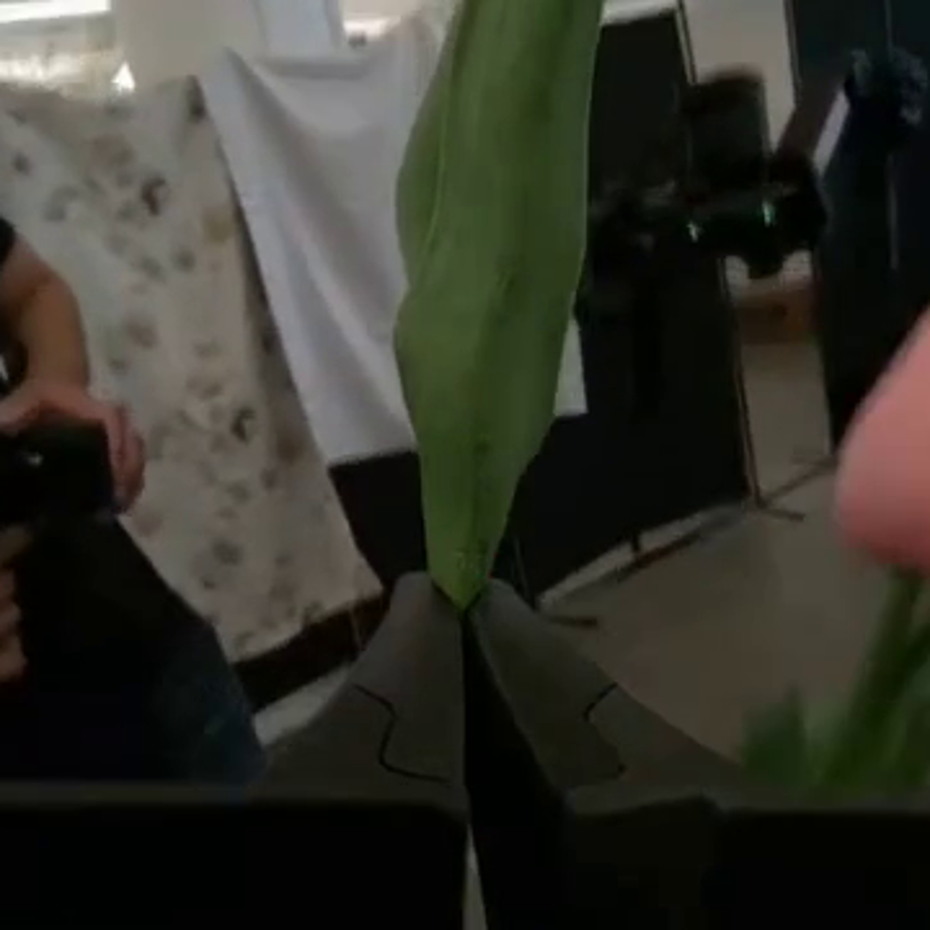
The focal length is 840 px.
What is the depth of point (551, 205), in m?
0.105
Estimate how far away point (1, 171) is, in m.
1.897
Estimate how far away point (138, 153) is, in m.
1.999
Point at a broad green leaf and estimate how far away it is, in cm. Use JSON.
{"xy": [492, 182], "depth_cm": 10.5}
